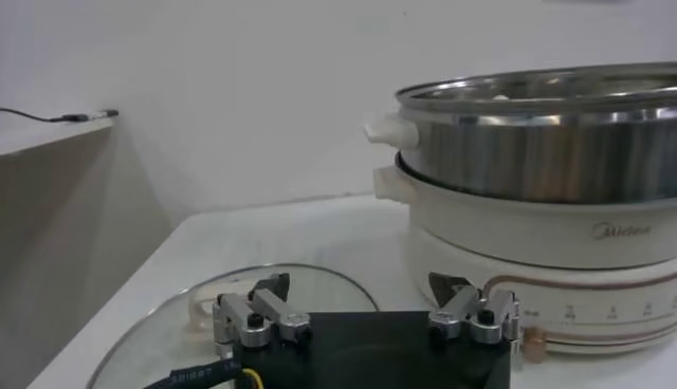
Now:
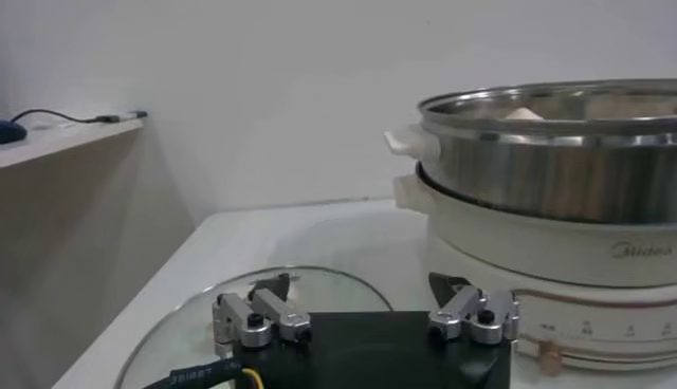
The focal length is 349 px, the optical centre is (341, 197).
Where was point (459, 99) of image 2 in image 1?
[437, 89]
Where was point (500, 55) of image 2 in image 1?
[478, 46]
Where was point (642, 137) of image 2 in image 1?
[618, 114]
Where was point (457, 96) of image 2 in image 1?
[435, 86]
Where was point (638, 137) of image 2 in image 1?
[614, 114]
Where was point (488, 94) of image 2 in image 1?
[466, 83]
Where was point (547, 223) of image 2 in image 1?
[528, 206]
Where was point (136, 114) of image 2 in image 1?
[107, 113]
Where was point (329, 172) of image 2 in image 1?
[310, 168]
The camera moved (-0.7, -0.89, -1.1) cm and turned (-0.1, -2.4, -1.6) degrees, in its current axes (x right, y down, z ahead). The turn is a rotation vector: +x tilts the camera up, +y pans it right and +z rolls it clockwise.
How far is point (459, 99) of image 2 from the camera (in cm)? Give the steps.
Match in image 1: (437, 89)
Lens distortion: small
With the camera's turn undone = (437, 89) rotated by (0.1, 2.4, 1.6) degrees = (456, 90)
Parallax in y = 90 - 99 = -9 px, too small to triangulate
Depth by eye ≈ 45.2 cm
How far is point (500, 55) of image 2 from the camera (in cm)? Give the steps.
Match in image 1: (478, 46)
Lens distortion: small
With the camera's turn undone = (478, 46) rotated by (0.1, 2.4, 1.6) degrees = (500, 47)
Parallax in y = 47 - 55 = -8 px, too small to triangulate
Depth by eye ≈ 61.7 cm
